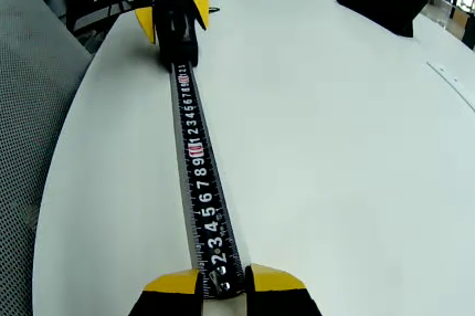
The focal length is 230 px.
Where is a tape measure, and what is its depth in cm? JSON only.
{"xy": [217, 260], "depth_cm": 11.8}
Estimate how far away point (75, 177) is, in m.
0.180
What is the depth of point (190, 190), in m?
0.150
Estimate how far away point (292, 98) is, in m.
0.218
